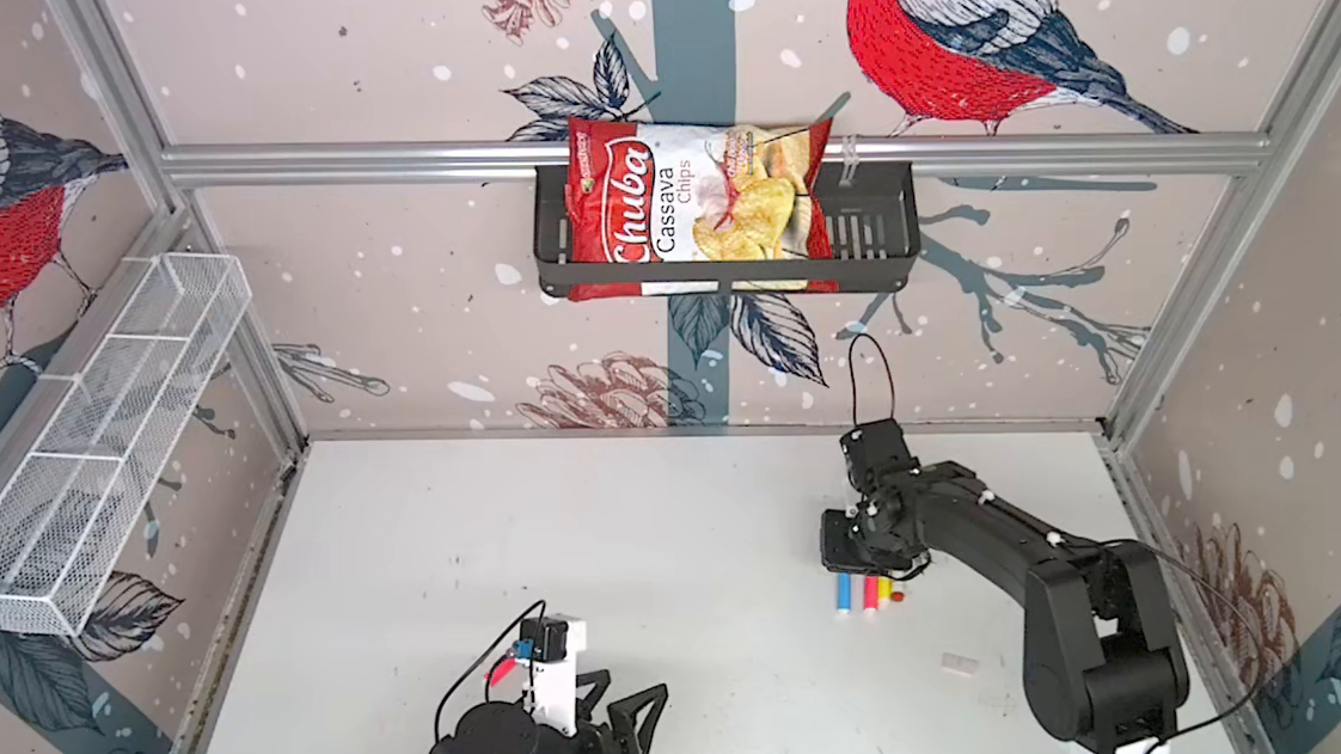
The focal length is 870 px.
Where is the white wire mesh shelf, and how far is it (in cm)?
(126, 390), 84.8 cm
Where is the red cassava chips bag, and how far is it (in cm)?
(662, 212), 89.6 cm
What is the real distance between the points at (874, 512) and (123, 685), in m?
0.78
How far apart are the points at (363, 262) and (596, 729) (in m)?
0.70
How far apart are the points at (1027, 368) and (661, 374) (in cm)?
50.9
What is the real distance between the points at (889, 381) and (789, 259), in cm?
18.8
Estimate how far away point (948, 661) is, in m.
0.99
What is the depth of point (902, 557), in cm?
97.9
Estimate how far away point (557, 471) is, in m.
1.21
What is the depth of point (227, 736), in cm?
95.0
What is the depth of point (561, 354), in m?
1.19
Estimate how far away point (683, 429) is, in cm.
127.6
